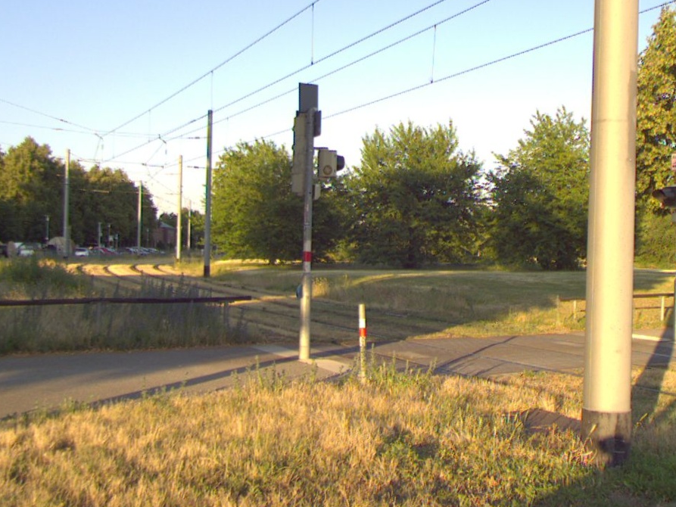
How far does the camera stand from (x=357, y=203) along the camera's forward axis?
49.4 m

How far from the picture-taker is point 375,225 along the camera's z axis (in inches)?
1976

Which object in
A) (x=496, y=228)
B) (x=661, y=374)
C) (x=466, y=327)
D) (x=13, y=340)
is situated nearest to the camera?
(x=661, y=374)

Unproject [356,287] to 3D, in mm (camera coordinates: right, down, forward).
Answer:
(747, 1247, 28181)

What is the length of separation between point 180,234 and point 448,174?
23728 mm

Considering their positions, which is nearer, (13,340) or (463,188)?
(13,340)

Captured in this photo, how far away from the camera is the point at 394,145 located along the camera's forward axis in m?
51.2

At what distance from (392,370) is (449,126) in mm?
42844

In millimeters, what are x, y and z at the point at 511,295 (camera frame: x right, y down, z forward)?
(5391, 1252, 22987)

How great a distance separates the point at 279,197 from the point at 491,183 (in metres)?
13.5

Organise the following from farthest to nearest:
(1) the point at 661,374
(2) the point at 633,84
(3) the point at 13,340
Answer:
(3) the point at 13,340 > (1) the point at 661,374 > (2) the point at 633,84

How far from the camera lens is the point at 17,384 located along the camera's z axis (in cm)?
825

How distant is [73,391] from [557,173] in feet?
133

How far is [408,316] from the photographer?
1847 centimetres

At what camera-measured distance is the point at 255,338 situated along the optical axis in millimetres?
12678

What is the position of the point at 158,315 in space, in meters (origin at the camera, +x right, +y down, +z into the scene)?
(-2.99, 1.02, 12.81)

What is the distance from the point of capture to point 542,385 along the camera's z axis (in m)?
8.96

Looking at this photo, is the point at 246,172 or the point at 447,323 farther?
the point at 246,172

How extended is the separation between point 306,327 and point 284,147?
3774cm

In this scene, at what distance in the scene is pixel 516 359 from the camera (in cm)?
1129

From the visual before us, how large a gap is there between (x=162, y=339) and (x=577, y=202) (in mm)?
36563

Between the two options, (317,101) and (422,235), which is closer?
(317,101)

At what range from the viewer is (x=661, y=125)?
18.9m
